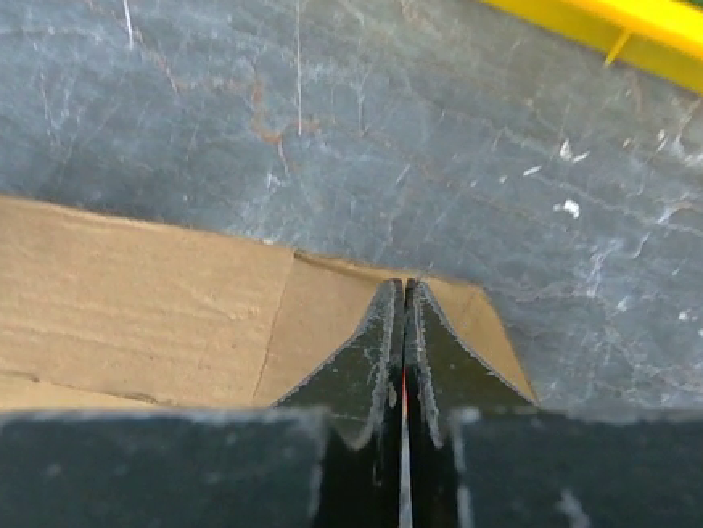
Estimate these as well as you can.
distance from camera to the spot at pixel (415,216) (millimetres) = 269
d(the spot at pixel (320,231), the spot at pixel (4,396)) (millimetres) = 133
camera-to-spot at pixel (4,396) distance (millimetres) = 180
camera-nearest of the spot at pixel (555,359) and the spot at pixel (298,297) = spot at pixel (298,297)
range to the spot at pixel (267,367) (millimetres) = 173
distance from camera to the spot at pixel (320,231) (millimetres) = 273
estimated depth of the spot at pixel (596,200) (millimetres) = 260
